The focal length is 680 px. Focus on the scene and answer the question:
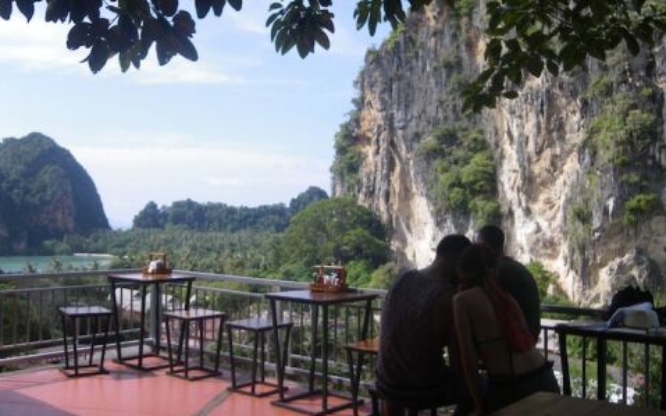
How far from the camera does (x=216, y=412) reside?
482 cm

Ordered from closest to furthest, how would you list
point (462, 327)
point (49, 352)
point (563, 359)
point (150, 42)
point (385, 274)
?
point (150, 42)
point (462, 327)
point (563, 359)
point (49, 352)
point (385, 274)

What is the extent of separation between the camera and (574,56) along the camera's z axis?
359 cm

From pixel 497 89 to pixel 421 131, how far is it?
43489 millimetres

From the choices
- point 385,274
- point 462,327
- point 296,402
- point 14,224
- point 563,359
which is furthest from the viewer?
point 14,224

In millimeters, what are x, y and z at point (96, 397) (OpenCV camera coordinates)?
(-1839, 1471, 5194)

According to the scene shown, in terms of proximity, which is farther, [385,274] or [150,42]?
[385,274]

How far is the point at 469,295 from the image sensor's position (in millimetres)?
2737

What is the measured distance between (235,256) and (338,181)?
1120 cm

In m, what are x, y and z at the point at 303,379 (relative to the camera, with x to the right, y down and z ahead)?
(-0.27, 1.61, 6.32)

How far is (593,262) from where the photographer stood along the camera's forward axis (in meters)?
31.5

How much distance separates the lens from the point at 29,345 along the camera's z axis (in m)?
6.03

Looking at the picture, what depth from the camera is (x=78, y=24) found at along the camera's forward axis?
6.28ft

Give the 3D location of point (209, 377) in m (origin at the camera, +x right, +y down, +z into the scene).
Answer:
(-1.08, 1.49, 5.88)

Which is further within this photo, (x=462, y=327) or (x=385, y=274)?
(x=385, y=274)

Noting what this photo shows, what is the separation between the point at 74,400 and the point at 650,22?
461 centimetres

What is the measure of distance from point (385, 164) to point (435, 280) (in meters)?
48.2

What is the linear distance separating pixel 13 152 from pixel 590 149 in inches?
2350

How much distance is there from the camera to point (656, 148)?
30.7 meters

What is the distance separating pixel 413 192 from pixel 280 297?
44029mm

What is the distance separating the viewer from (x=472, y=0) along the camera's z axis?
41060 mm

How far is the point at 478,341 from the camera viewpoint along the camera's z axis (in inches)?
109

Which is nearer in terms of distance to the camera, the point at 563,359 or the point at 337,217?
the point at 563,359
